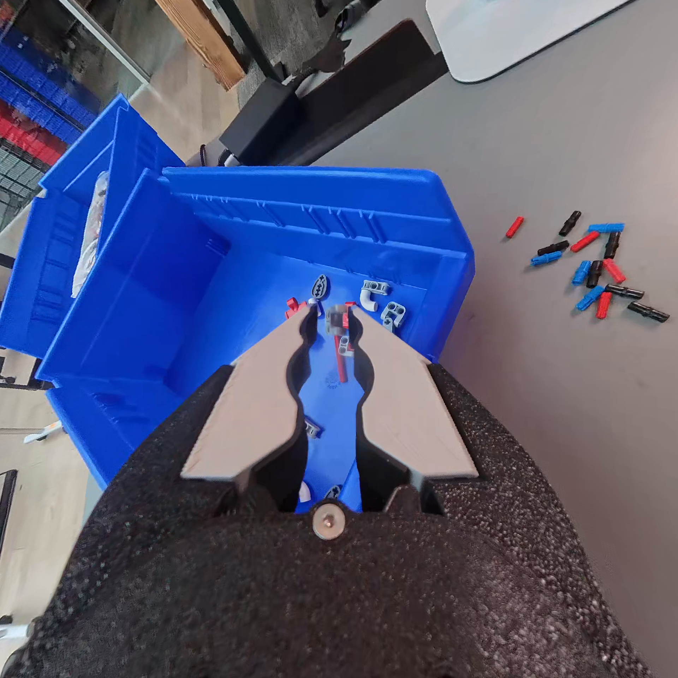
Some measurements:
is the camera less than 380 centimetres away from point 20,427 yes
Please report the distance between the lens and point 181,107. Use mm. approximately 2267 millimetres
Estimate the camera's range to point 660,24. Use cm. approximately 19.1 centimetres
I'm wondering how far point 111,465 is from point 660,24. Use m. approximately 0.461 metres
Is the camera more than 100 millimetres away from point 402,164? yes
